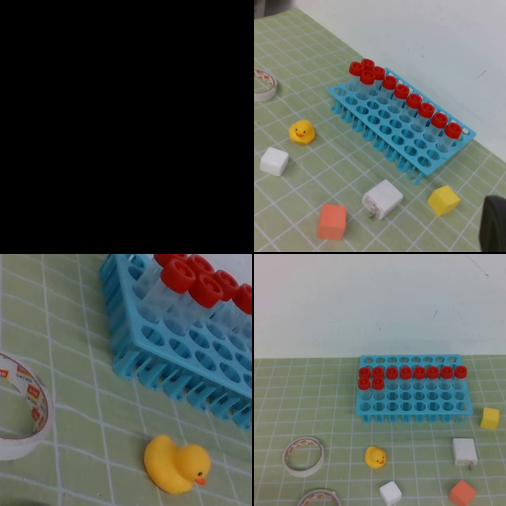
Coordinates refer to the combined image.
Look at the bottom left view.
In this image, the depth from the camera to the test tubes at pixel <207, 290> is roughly 53.1 cm.
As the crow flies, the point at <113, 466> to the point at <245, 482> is 18.2 cm.
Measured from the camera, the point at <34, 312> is 53.9 cm away.
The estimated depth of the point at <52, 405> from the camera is 43.1 cm.
